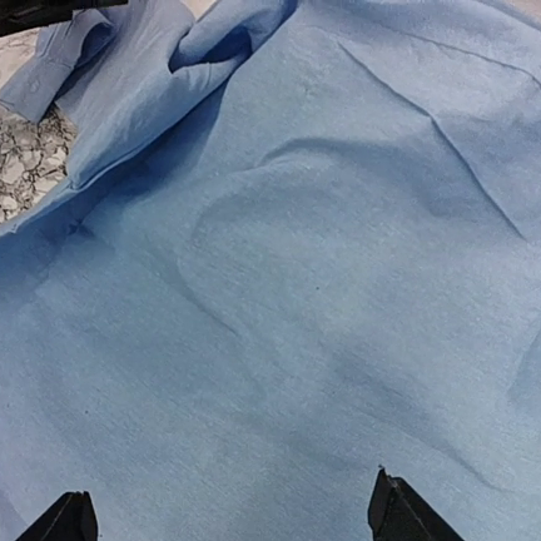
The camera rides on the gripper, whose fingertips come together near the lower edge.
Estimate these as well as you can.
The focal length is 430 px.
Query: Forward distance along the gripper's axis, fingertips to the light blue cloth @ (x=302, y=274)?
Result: Roughly 13.7 centimetres.
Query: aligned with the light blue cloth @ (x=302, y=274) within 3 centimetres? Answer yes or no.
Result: no
